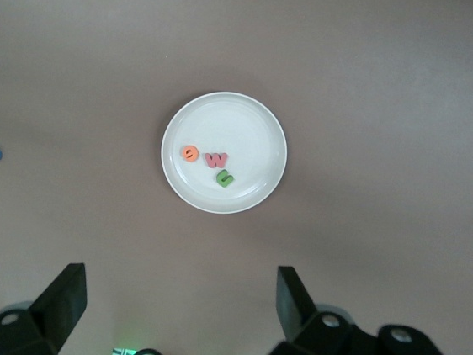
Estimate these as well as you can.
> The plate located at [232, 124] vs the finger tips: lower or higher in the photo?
The plate located at [232, 124] is higher in the photo.
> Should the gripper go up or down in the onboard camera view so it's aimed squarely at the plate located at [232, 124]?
Up, in the camera frame.
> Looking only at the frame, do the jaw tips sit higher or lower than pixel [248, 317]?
In the frame, the jaw tips appear higher than pixel [248, 317].
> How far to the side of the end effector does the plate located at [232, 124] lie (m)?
It comes to 0.057 metres to the right.
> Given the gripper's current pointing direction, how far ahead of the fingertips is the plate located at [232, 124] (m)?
The plate located at [232, 124] is 0.365 metres ahead.
